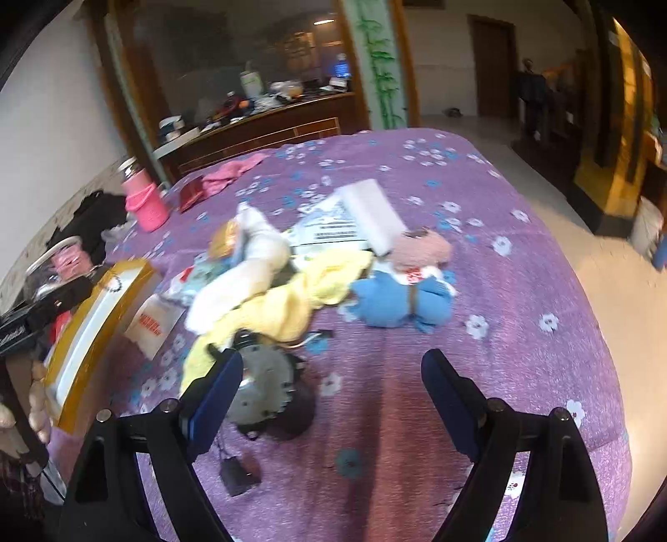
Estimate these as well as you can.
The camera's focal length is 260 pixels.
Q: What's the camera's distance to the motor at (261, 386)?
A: 14.0 cm
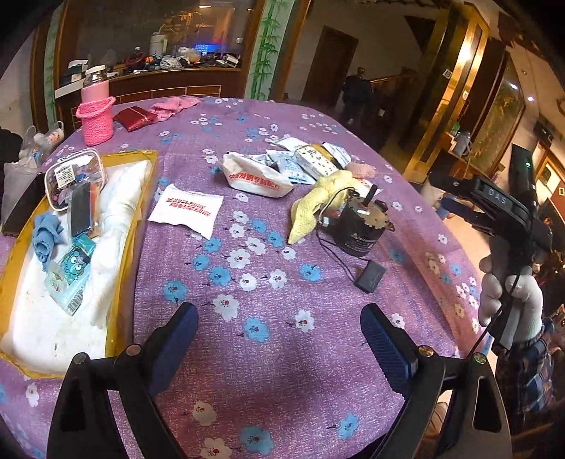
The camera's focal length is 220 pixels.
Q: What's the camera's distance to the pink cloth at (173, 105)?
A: 44.7 cm
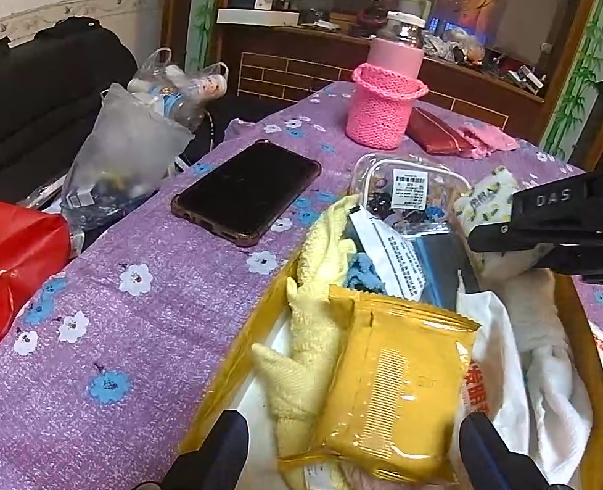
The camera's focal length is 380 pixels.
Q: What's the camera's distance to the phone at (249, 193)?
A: 32.1 cm
